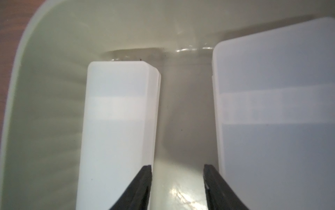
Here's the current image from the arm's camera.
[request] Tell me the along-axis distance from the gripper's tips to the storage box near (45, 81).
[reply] 1.6 in.
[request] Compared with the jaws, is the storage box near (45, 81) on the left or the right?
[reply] Left.
